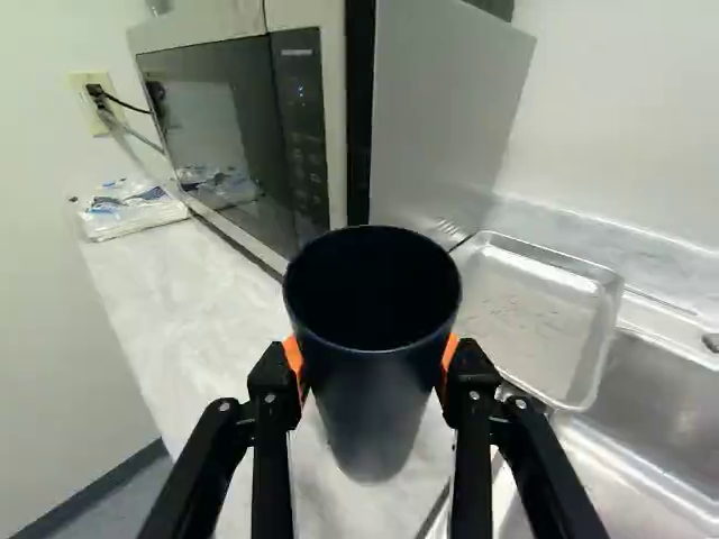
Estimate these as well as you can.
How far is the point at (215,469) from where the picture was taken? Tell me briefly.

About 4.0 inches from the camera.

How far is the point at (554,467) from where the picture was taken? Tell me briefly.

About 3.6 inches from the camera.

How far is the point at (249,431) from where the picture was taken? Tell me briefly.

About 4.5 inches from the camera.

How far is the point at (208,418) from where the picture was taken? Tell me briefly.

About 4.4 inches from the camera.

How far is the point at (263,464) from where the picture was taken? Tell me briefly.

About 3.8 inches from the camera.

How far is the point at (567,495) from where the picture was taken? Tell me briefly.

About 3.3 inches from the camera.

